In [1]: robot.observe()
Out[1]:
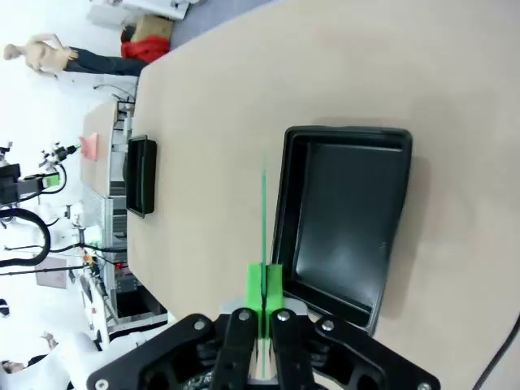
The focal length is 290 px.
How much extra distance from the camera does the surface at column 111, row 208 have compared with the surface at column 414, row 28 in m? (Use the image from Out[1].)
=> 1.38
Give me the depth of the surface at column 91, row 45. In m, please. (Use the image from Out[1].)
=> 2.55
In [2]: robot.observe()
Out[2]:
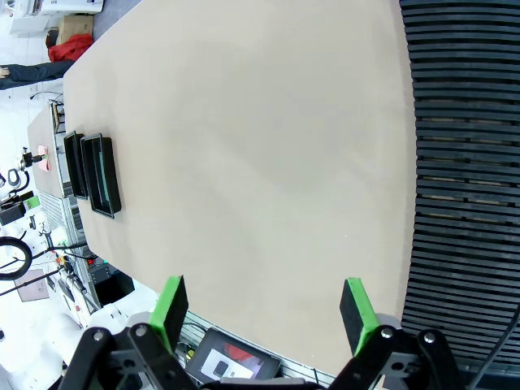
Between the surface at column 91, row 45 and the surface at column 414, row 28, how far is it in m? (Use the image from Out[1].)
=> 3.50
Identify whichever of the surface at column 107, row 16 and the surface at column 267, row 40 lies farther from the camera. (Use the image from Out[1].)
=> surface at column 107, row 16
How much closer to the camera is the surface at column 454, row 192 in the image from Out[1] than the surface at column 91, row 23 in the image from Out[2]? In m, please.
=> 1.92
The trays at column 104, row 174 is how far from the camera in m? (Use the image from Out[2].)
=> 0.56
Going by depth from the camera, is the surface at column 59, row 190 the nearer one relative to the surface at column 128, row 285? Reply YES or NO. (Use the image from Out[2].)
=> YES
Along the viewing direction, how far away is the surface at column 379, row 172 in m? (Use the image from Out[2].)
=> 0.26
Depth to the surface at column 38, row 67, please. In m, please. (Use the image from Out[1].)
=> 1.97
